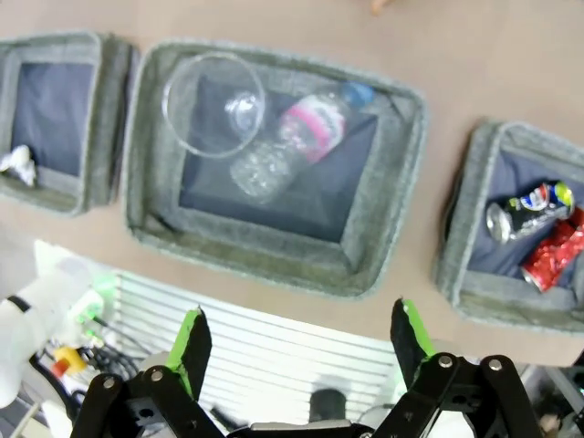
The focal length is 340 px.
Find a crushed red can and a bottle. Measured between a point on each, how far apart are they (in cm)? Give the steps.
Crushed red can: at (542, 269), depth ≈ 33.9 cm
Bottle: at (311, 127), depth ≈ 34.0 cm
Offset across the image ≈ 33.9 cm
Depth offset = 34.0 - 33.9 = 0.1 cm
Straight-line distance = √(offset across the image² + depth offset²) = √(33.9² + 0.1²) = 33.9 cm
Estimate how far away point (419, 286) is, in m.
0.407
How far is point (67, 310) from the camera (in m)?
0.540
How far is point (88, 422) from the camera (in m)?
0.070
